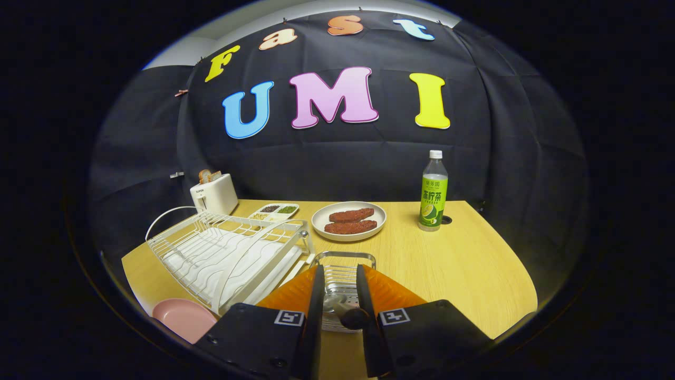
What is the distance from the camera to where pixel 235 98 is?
61.9 centimetres

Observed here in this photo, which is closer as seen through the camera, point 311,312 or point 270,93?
point 311,312

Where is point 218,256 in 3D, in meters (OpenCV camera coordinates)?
(-0.294, 0.160, 0.309)

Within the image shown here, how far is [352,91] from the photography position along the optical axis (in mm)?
561

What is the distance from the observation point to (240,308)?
60mm

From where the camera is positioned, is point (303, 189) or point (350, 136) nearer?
point (350, 136)

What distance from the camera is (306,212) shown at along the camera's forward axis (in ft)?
1.834

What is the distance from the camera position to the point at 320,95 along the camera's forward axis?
1.908ft

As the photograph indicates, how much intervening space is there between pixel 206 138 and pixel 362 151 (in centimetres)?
89.0

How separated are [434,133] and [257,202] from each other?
0.830 m

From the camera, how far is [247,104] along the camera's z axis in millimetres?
627

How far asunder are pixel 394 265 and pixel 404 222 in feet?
0.596

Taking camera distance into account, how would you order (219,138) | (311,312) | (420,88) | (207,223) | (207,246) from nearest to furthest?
1. (311,312)
2. (207,246)
3. (207,223)
4. (420,88)
5. (219,138)

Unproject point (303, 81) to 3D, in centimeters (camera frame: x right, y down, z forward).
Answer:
(-16.4, -56.6, 56.5)

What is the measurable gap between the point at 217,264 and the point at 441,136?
2.844 feet

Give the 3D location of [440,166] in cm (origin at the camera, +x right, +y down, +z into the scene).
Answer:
(21.6, -7.8, 33.2)

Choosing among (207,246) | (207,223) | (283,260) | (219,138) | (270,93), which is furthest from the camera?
(219,138)

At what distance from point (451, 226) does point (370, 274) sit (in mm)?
374

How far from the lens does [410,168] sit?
0.636 metres

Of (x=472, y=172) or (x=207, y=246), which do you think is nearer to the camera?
(x=207, y=246)

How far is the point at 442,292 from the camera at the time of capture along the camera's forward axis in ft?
0.662

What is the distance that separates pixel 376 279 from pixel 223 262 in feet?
1.144

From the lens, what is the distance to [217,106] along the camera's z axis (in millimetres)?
640
